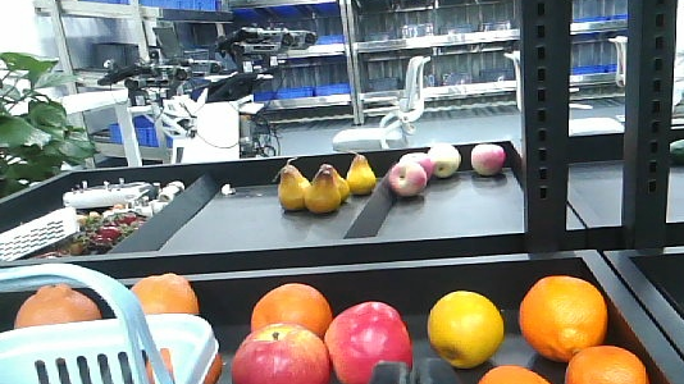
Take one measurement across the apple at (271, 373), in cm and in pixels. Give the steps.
Real size ≈ 9.3 cm
Endpoints: (232, 373), (331, 373)
Apparent size = 331 - 232 = 99 px
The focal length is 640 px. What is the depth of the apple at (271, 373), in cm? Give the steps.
Depth = focal length × real size / apparent size = 640 × 9.3 / 99 = 60.1 cm
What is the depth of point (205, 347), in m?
0.465
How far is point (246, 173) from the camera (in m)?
1.777
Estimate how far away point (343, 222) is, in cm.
129.0
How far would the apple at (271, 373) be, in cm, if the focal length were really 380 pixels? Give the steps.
Depth = focal length × real size / apparent size = 380 × 9.3 / 99 = 35.7 cm
